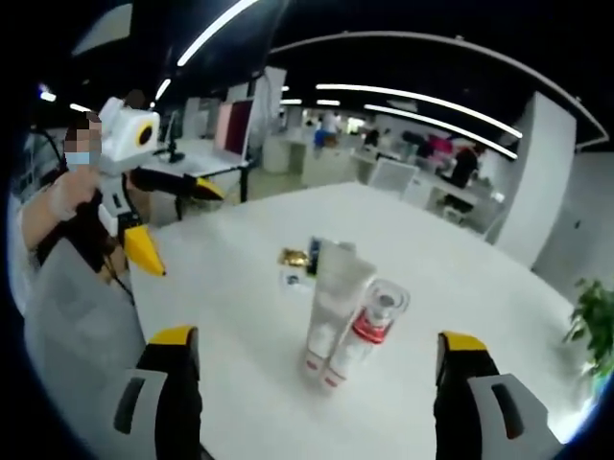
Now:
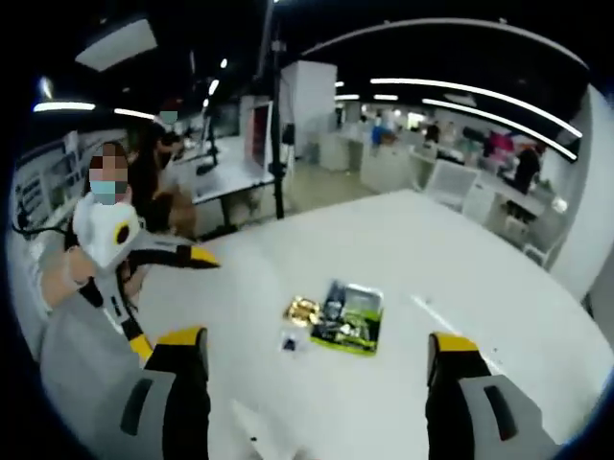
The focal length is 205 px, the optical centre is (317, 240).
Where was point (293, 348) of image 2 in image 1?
[295, 282]
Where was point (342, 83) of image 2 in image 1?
[288, 88]
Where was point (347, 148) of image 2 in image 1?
[289, 150]
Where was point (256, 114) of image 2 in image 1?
[234, 108]
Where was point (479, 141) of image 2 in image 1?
[418, 144]
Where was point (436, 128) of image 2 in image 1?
[376, 133]
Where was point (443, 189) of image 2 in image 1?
[384, 184]
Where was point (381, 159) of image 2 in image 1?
[323, 160]
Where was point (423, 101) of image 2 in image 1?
[365, 106]
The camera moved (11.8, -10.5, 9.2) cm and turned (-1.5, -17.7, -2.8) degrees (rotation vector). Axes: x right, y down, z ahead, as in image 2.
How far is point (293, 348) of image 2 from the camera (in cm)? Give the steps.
Match in image 1: (295, 282)
Lens distortion: too large to triangulate
Depth ≈ 30.4 cm
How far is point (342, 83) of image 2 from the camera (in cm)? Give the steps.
Match in image 1: (288, 88)
Lens distortion: too large to triangulate
Depth ≈ 370.9 cm
